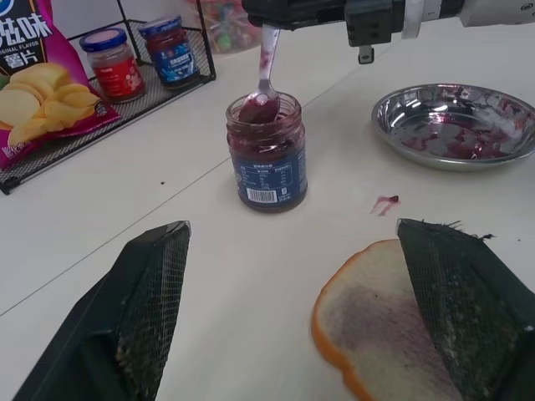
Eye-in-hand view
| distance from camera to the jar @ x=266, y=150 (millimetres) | 226 |
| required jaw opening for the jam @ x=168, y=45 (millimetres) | 52 |
